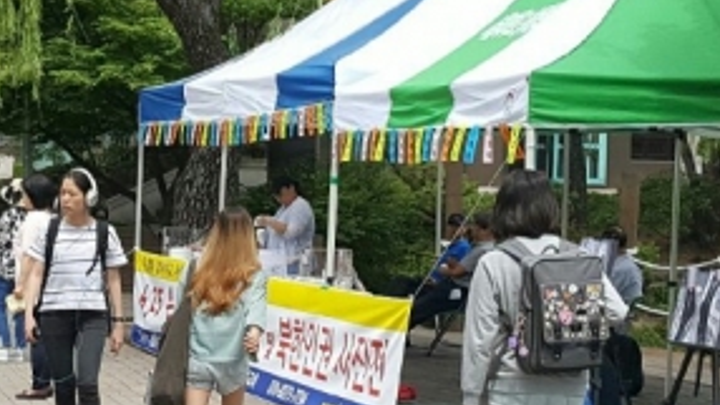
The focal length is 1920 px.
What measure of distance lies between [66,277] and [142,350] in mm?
8674

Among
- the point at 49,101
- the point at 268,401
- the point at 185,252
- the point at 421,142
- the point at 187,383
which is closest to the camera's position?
the point at 187,383

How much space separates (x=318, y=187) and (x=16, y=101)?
5.49m

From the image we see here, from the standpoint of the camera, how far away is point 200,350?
10.5m

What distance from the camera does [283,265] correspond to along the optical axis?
18329 millimetres

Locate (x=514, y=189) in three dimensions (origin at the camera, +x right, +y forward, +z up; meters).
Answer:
(0.64, 8.06, 0.05)

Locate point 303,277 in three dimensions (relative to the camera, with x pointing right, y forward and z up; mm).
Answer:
(-497, 16839, -663)

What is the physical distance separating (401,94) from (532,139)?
1255mm

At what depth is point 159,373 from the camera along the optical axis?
10.6 m

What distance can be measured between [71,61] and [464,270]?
1123cm

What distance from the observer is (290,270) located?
18301 mm

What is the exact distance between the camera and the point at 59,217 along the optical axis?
449 inches

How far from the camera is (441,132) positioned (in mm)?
12875

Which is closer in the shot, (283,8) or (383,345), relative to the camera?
(383,345)

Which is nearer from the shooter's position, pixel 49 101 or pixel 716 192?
pixel 49 101

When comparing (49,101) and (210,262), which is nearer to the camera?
(210,262)

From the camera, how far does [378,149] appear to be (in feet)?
45.3

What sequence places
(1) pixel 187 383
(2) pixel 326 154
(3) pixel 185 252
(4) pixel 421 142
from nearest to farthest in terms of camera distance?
(1) pixel 187 383 → (4) pixel 421 142 → (3) pixel 185 252 → (2) pixel 326 154

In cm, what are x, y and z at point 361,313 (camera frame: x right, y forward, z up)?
(1, 1400, -81)

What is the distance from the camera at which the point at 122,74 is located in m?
25.6

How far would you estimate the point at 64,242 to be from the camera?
1130cm

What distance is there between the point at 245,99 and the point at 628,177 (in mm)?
17217

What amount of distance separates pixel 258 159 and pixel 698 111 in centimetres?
2978
